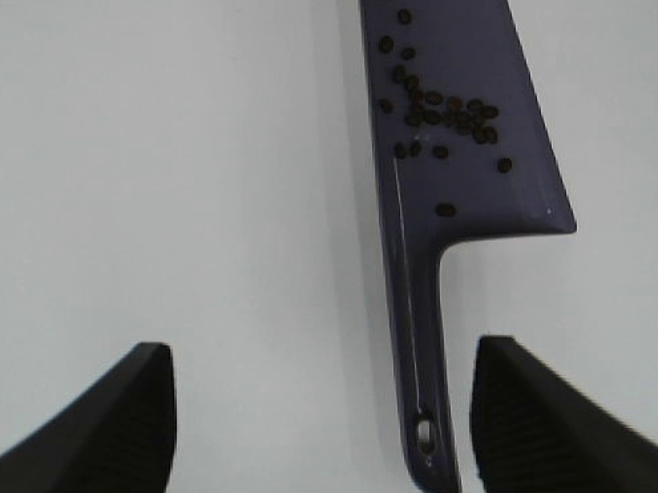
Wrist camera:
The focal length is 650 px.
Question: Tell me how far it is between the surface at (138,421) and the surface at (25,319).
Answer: ~32.1 cm

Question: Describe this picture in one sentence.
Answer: A dark, flat, cleaver-shaped object with a long handle lies on a white surface with small brown beans scattered on its wide part, and two black gripper fingers show at the bottom.

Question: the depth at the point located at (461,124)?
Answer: Around 38.1 cm.

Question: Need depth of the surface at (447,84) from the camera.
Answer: 38.0 cm.

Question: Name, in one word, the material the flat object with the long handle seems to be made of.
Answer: Plastic

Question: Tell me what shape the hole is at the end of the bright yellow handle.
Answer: The handle is dark purple rather than yellow, and the hole at its end is oval.

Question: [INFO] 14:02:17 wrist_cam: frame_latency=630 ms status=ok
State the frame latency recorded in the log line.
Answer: The frame latency is 630 ms.

